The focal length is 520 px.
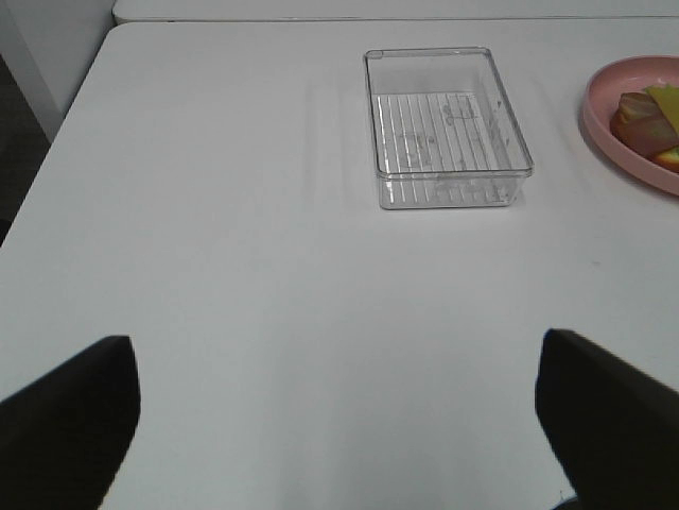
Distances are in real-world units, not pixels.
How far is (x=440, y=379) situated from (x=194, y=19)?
0.556 meters

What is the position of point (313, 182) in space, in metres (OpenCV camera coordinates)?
(-0.023, -0.047, 0.497)

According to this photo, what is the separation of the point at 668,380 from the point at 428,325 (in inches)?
6.65

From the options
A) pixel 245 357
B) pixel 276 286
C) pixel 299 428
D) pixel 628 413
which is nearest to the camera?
pixel 628 413

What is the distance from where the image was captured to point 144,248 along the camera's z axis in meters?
0.444

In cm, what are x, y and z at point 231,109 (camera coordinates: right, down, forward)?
(-11.4, -13.1, 56.6)

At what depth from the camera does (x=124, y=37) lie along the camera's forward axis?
657 millimetres

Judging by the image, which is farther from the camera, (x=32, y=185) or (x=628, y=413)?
(x=32, y=185)

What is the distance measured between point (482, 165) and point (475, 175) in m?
0.078

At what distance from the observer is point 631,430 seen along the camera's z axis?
0.290 ft

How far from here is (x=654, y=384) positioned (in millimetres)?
93

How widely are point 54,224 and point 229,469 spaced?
27.0 cm

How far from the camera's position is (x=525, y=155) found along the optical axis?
45.3 centimetres

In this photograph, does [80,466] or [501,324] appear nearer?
[80,466]

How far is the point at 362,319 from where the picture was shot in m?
0.401

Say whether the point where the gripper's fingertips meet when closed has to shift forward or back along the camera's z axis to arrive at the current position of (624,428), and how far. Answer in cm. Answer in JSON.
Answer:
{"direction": "back", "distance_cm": 3.0}

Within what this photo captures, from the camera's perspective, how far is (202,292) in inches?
16.35

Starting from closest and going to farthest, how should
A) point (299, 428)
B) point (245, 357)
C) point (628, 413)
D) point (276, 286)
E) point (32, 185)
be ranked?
1. point (628, 413)
2. point (299, 428)
3. point (245, 357)
4. point (276, 286)
5. point (32, 185)

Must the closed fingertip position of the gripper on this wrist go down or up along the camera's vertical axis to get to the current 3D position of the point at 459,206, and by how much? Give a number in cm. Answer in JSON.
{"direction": "up", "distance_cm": 5.5}

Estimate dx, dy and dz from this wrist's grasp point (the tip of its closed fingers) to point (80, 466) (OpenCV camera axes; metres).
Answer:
(-0.046, 0.011, -0.025)

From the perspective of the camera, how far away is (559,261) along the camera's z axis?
43.8 centimetres

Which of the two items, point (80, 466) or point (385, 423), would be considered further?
point (385, 423)

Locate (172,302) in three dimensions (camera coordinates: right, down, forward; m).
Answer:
(-0.129, 0.055, 0.409)

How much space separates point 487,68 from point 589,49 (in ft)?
0.611

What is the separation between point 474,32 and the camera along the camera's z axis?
668 mm

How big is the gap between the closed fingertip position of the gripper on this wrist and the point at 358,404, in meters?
0.251

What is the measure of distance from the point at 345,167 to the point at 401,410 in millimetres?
243
